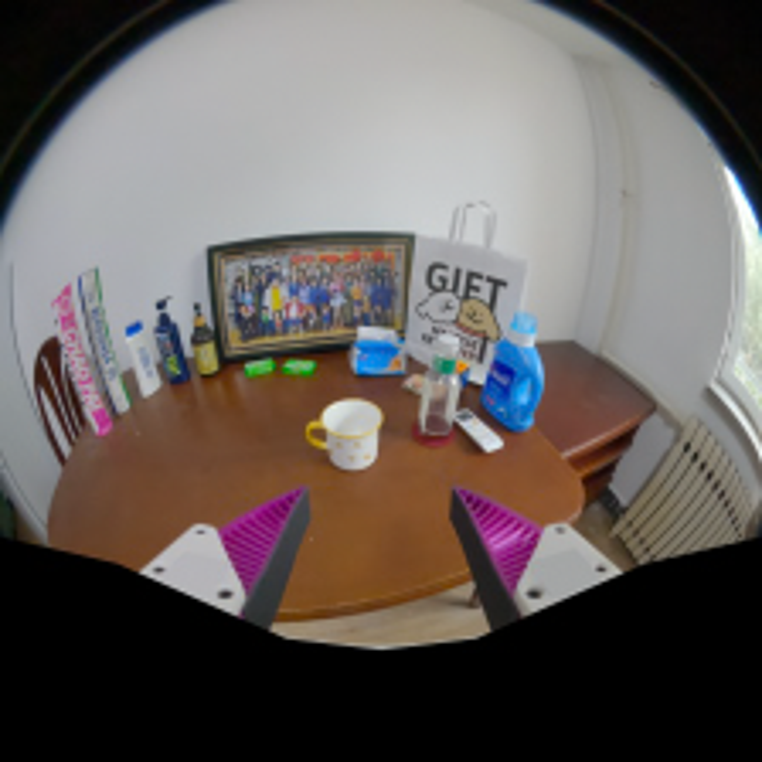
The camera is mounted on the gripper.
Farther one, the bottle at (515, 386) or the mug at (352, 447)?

the bottle

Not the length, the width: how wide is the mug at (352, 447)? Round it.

0.12 m

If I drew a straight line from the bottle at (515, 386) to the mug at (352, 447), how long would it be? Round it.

0.35 m

